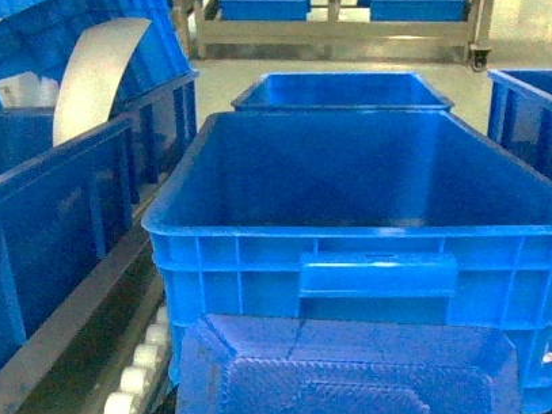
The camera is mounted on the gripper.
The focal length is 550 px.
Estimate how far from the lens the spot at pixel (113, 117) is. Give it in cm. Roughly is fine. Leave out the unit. 76
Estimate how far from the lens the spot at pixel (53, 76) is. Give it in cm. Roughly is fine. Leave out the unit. 82
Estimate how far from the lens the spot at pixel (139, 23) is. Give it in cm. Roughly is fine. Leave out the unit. 75
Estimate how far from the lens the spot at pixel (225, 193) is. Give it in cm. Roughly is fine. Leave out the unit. 77
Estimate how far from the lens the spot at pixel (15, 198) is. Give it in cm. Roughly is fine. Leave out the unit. 49
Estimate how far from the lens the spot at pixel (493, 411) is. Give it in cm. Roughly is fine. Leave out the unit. 6
